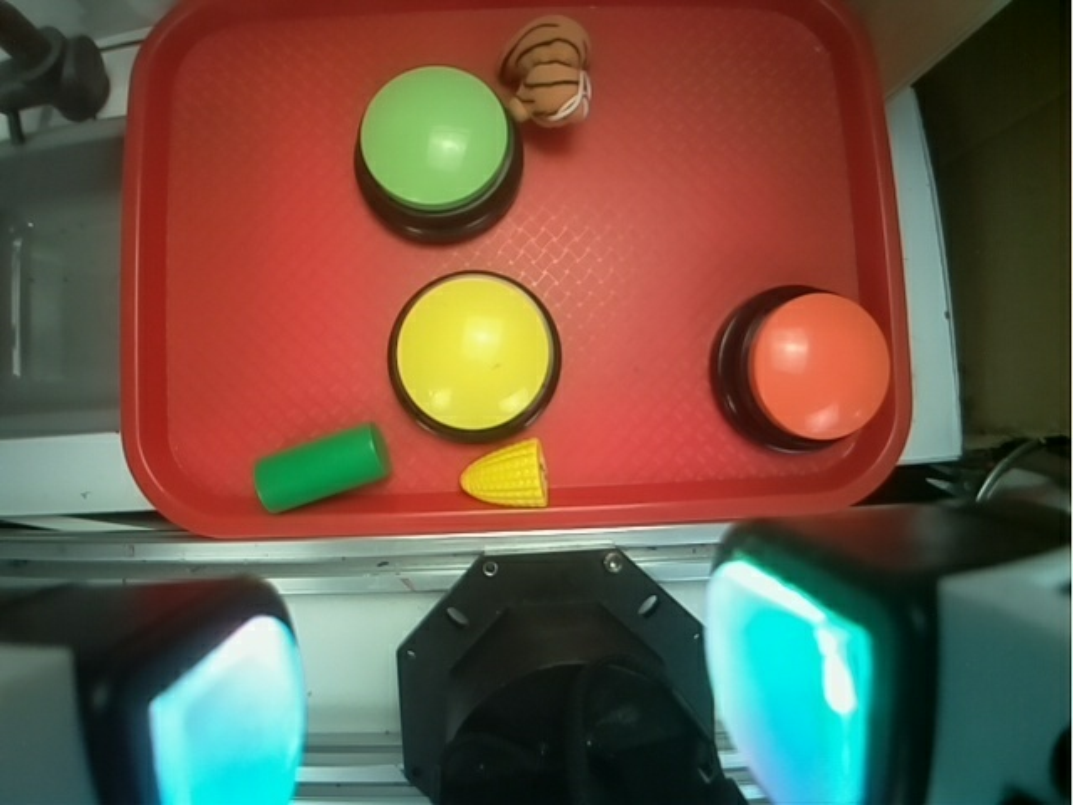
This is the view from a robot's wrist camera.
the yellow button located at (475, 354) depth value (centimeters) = 26.4
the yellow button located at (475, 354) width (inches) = 3.3
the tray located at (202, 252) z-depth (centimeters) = 29.4
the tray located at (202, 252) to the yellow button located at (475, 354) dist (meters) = 0.165
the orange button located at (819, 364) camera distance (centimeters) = 26.5
